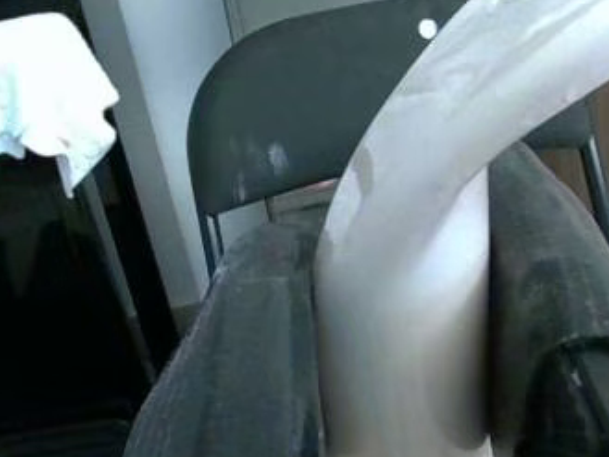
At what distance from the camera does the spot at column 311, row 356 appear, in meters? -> Its depth is about 0.060 meters.
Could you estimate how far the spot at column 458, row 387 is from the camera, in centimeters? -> 7.5 centimeters or so.
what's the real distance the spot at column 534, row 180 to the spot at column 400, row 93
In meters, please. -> Around 0.022 meters, point to point.
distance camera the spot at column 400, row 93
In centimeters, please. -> Roughly 6.5 centimeters.
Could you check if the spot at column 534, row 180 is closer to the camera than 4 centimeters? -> no
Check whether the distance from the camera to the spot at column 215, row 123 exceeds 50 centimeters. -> yes
